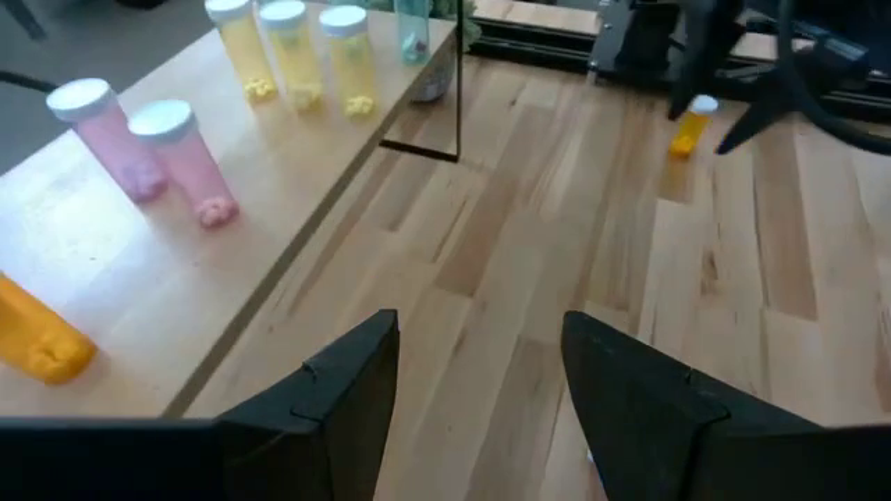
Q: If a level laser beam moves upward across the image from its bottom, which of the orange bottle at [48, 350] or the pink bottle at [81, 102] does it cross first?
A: the orange bottle
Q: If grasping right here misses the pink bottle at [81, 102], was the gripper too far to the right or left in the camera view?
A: right
